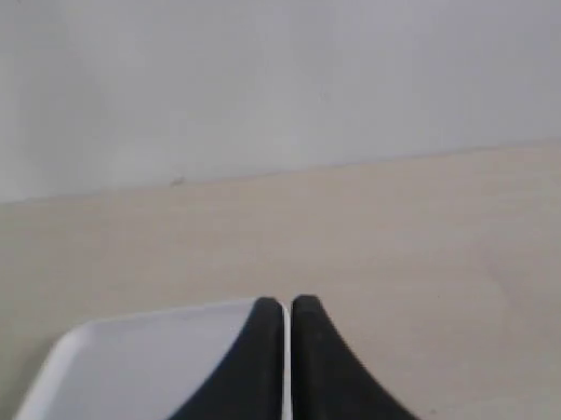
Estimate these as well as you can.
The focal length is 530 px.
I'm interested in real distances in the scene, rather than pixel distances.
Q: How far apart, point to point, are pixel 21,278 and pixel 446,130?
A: 52.5 centimetres
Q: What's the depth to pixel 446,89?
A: 64.5 centimetres
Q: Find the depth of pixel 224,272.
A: 52.2 centimetres
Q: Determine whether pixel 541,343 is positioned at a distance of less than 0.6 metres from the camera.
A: Yes
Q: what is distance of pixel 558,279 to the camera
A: 43.5 centimetres
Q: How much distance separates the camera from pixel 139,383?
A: 40.6 centimetres
